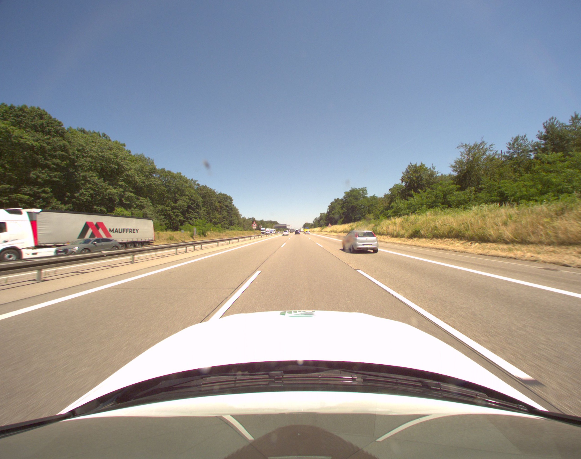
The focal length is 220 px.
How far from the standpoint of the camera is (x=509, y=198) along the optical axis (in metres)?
28.4

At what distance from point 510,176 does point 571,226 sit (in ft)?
88.3

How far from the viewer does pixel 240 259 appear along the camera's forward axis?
11614mm

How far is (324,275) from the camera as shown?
23.5 feet

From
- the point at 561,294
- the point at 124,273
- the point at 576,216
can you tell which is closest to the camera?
the point at 561,294

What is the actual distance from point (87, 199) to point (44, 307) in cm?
5554

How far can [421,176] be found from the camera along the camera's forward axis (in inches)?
2110

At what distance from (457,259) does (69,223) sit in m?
29.0

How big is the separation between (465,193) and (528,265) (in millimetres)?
33160

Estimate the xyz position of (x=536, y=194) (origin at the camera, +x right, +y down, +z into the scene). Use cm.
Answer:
(2509, -349, 2258)

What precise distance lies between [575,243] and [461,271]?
22.0ft

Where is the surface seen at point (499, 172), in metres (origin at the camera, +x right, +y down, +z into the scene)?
(34.56, -9.26, 36.69)

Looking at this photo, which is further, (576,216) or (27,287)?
(576,216)

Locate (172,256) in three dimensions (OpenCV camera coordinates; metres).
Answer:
(-7.54, 1.75, 13.46)

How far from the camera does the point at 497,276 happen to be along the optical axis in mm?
6616

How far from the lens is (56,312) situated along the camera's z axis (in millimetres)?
4186

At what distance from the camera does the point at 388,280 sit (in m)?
6.38

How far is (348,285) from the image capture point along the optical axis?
587 cm

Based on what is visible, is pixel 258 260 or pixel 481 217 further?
pixel 481 217

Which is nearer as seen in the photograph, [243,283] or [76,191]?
[243,283]

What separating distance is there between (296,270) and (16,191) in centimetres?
5669

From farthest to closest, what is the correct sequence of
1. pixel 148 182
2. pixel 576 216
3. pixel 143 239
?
1. pixel 148 182
2. pixel 143 239
3. pixel 576 216

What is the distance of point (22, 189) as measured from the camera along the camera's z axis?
122ft
